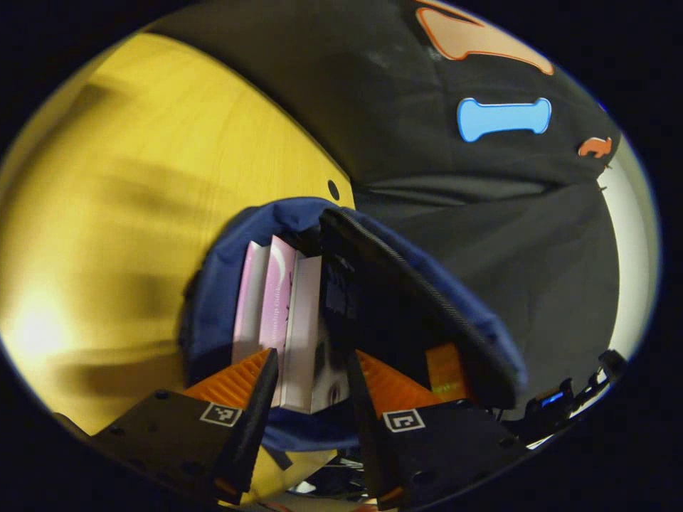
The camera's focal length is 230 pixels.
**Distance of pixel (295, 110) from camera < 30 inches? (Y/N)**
Y.

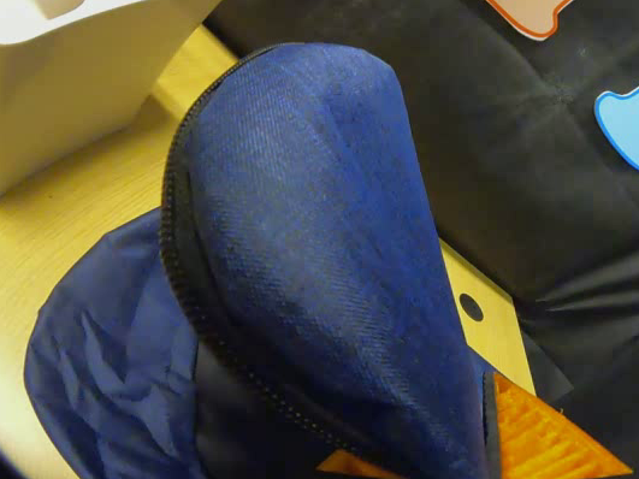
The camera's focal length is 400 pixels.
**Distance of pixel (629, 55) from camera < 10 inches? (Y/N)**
N.

